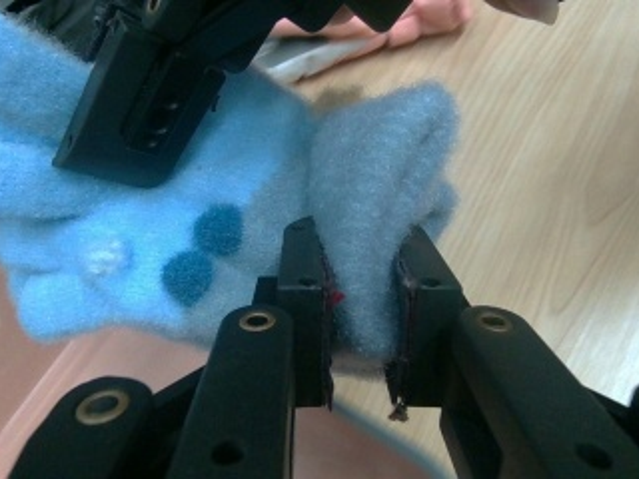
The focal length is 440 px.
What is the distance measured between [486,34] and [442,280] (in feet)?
1.06

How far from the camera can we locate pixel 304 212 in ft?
0.33

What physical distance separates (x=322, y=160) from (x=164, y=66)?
0.04 metres

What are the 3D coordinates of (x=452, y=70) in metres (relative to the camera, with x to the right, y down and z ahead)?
(0.098, -0.125, 0.324)

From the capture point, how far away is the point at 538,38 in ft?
1.05

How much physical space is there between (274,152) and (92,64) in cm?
4.5

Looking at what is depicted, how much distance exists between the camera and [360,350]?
81 mm

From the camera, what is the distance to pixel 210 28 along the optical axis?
0.261ft

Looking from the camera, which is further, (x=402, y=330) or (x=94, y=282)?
(x=94, y=282)

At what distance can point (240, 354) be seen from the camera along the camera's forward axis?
0.06m

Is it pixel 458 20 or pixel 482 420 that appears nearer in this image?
pixel 482 420

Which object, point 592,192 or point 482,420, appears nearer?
point 482,420

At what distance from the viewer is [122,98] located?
0.09m

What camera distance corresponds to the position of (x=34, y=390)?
0.27 meters

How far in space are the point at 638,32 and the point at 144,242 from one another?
357 mm

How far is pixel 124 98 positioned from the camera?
9.0 cm

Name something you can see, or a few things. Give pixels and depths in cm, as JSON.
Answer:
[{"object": "blue fuzzy glove", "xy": [188, 200], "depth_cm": 11.4}]

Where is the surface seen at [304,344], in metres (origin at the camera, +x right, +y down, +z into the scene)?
(-0.003, 0.018, 0.074)
